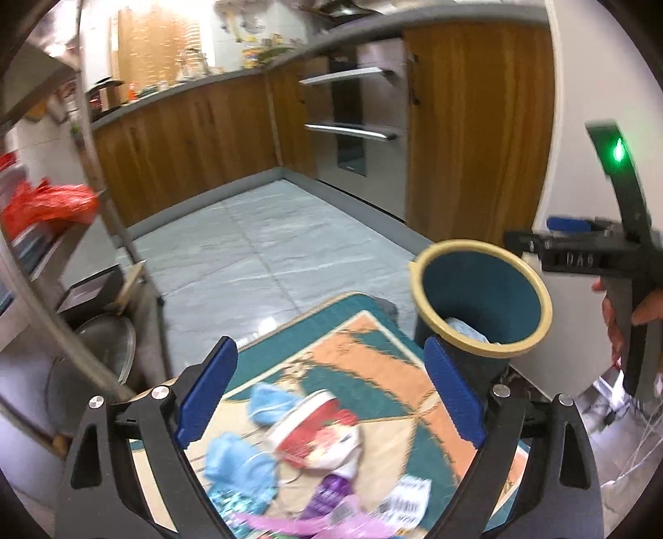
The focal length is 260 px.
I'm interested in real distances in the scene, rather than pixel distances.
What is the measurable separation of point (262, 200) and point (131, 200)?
32.05 inches

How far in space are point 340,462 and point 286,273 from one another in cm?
69.4

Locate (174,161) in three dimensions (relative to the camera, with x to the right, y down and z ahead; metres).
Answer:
(-0.879, -0.631, 1.164)

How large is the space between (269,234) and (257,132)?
2.534 feet

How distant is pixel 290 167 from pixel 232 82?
0.661 metres

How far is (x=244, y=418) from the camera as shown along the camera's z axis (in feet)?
0.876

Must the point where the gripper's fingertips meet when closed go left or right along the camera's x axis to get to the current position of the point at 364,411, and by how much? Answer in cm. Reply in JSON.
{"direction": "right", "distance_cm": 4.3}

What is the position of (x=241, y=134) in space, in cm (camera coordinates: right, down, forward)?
(-52.0, -82.0, 130.6)

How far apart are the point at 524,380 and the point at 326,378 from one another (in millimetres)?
517

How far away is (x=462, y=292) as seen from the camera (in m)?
0.499

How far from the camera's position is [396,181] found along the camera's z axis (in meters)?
0.766

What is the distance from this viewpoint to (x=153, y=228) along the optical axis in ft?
4.208

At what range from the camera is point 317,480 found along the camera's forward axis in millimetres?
205

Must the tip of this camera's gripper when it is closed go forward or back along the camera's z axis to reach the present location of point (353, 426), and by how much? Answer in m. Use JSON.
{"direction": "forward", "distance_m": 0.101}

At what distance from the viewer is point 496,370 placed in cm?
32.0

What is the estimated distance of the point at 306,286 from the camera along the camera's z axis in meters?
0.792

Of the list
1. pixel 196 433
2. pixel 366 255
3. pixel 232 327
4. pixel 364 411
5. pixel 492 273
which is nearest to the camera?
pixel 196 433

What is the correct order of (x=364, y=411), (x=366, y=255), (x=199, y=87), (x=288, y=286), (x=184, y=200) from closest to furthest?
(x=364, y=411) < (x=288, y=286) < (x=366, y=255) < (x=199, y=87) < (x=184, y=200)

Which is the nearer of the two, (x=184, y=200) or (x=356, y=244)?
(x=356, y=244)

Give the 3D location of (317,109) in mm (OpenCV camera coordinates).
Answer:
(-46, -699, 936)

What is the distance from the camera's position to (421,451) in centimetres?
21.5

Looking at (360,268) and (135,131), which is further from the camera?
(135,131)

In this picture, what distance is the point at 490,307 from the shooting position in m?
0.472

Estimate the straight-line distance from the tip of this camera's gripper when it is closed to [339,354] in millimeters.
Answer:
213

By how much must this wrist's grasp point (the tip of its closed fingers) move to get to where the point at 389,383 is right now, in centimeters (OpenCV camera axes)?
(7.5, 10.3, 15.7)

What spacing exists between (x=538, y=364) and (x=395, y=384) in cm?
42.3
